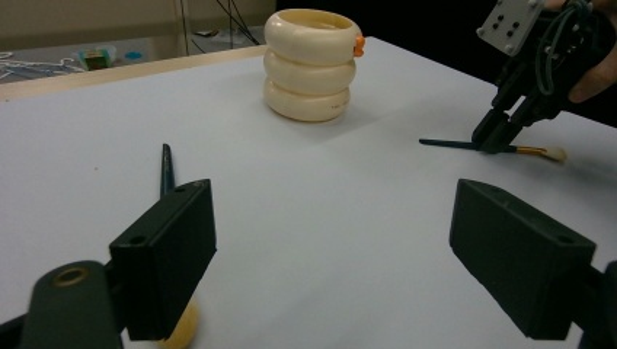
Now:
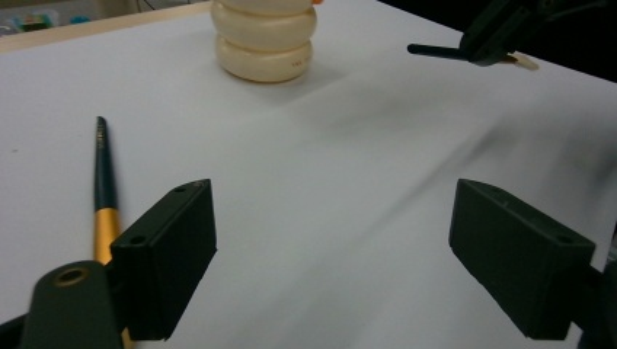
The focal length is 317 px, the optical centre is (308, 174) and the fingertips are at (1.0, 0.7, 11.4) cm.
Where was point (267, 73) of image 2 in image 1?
[308, 113]
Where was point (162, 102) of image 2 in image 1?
[216, 134]
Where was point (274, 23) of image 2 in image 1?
[318, 72]
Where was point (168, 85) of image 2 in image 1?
[221, 119]
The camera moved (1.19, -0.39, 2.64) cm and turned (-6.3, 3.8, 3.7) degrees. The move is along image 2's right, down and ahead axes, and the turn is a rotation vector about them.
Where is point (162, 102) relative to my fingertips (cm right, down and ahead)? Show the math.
Same point in image 1: (216, 134)
Lens distortion: small
Without the rotation = (216, 134) rotated by (6.3, -3.8, -3.7) degrees = (187, 104)
Parallax in x = 187 - 162 = 25 px
Pixels from centre = 187 - 308 = -121 px
Depth = (focal length × move right - pixels from centre × move ahead) / parallax = (317 × 1.19 - (-121) × 2.64) / 25 = (377.23 - (-319.44)) / 25 = 696.67 / 25 = 27.9 cm
Right of the camera = (x - centre x) × depth / focal length = (162 - 308) × 27.9 / 317 = -12.8 cm
Down from the camera = (y - centre y) × depth / focal length = (102 - 174) × 27.9 / 317 = -6.3 cm
From the fingertips = (right, down, depth) - fingertips = (-12.8, -6.3, 27.9) - (1.0, 0.7, 11.4) = (-13.8, -7.0, 16.5) cm
Would closing now pinch that exact spot? no
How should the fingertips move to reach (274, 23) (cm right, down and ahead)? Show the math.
Same point in image 1: (318, 72)
Lens distortion: small
Without the rotation = (318, 72) rotated by (6.3, -3.8, -3.7) degrees = (289, 32)
Parallax in x = 289 - 274 = 15 px
Pixels from centre = 289 - 308 = -19 px
Depth = (focal length × move right - pixels from centre × move ahead) / parallax = (317 × 1.19 - (-19) × 2.64) / 15 = (377.23 - (-50.16)) / 15 = 427.39 / 15 = 28.5 cm
Right of the camera = (x - centre x) × depth / focal length = (274 - 308) × 28.5 / 317 = -3.1 cm
Down from the camera = (y - centre y) × depth / focal length = (23 - 174) × 28.5 / 317 = -13.6 cm
From the fingertips = (right, down, depth) - fingertips = (-3.1, -13.6, 28.5) - (1.0, 0.7, 11.4) = (-4.1, -14.3, 17.1) cm
Would closing now pinch that exact spot? no
